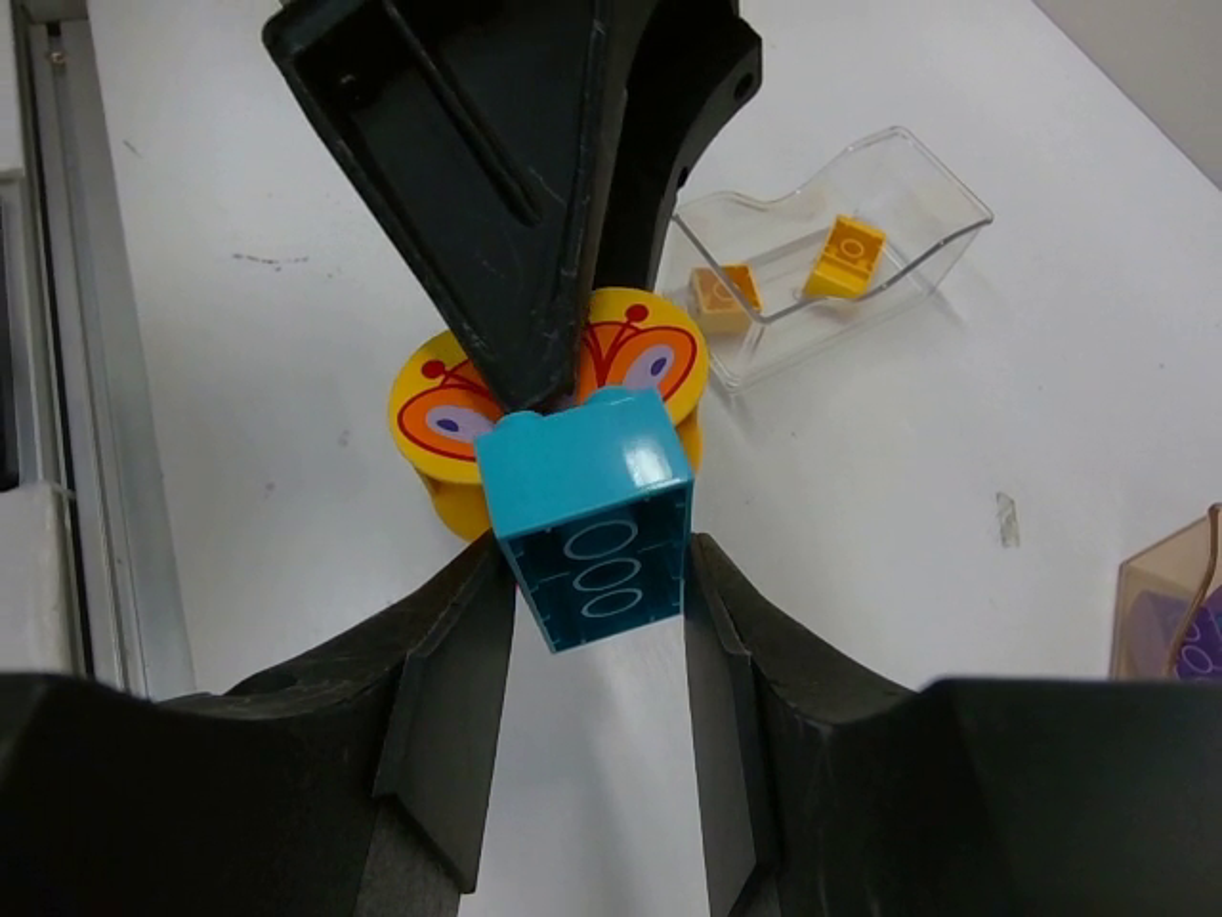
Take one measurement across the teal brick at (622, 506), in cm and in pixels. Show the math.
Real size ≈ 3.2 cm
Edges: (498, 544), (692, 486)
Size in pixels = √((692 − 498)² + (544 − 486)²) = 202 px
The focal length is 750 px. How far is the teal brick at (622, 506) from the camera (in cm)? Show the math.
Distance = focal length × real size / size in pixels = 750 × 3.2 / 202 = 11.9 cm
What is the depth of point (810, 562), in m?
0.362
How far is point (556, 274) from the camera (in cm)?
13.8
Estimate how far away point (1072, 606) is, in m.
0.366
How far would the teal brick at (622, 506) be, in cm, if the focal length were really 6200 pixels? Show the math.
Distance = focal length × real size / size in pixels = 6200 × 3.2 / 202 = 98.2 cm
